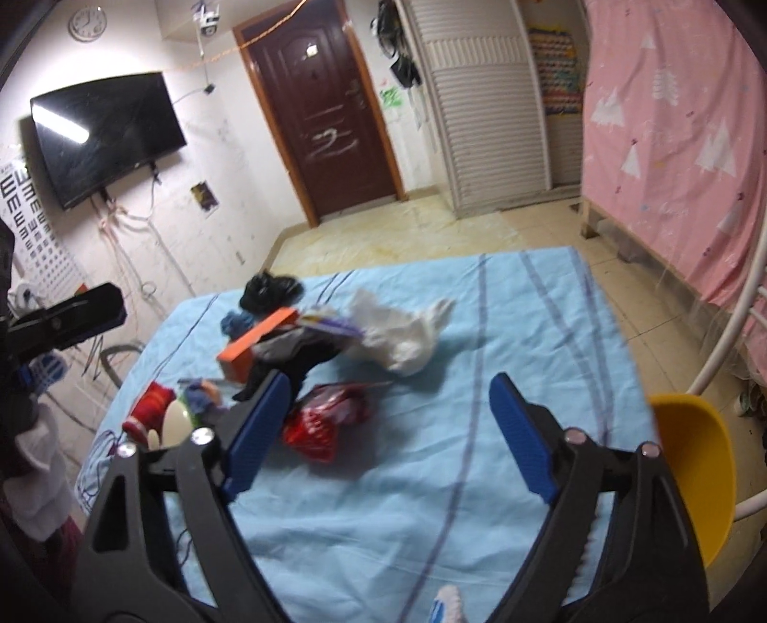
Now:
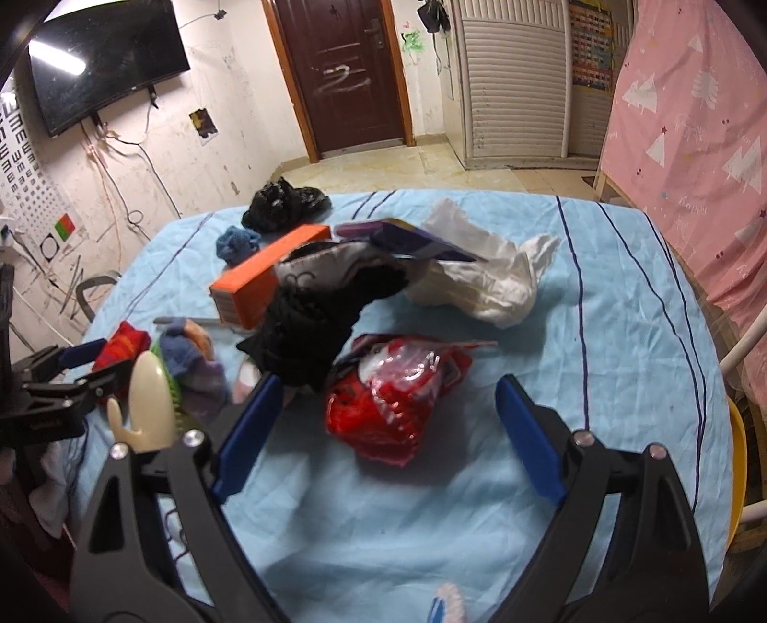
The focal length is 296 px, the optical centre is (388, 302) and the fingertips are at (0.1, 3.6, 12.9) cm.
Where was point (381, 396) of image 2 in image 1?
[309, 419]
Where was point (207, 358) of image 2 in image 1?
[217, 404]
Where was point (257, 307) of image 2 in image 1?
[246, 370]
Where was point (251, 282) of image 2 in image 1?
[242, 353]
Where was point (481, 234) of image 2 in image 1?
[387, 311]
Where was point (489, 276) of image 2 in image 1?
[394, 340]
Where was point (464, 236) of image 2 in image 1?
[376, 314]
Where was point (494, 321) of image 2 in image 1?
[398, 372]
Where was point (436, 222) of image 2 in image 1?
[355, 307]
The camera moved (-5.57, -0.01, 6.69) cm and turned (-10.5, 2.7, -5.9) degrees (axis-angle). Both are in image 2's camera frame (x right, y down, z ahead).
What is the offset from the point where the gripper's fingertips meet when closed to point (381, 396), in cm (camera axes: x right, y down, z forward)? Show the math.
Same point in image 1: (309, 419)
Lens distortion: too large to triangulate
Estimated depth ≈ 9.8 cm
Right of the camera = (x − centre x) × depth / focal length = (381 − 388) × 9.8 / 296 = -0.2 cm
Down from the camera = (y − centre y) × depth / focal length = (396 − 302) × 9.8 / 296 = 3.1 cm
From the fingertips = (right, down, depth) − fingertips = (-0.2, 3.1, 9.8) − (0.1, 3.6, 12.9) = (-0.3, -0.5, -3.1) cm
Between the fingers? maybe
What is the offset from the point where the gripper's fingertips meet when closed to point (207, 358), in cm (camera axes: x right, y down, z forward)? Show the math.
Same point in image 1: (217, 404)
Lens distortion: too large to triangulate
Estimated depth ≈ 13.5 cm
Right of the camera ≈ -9.7 cm
Down from the camera ≈ 3.0 cm
From the fingertips = (right, down, depth) − fingertips = (-9.7, 3.0, 13.5) − (0.1, 3.6, 12.9) = (-9.8, -0.6, 0.6) cm
Between the fingers? no
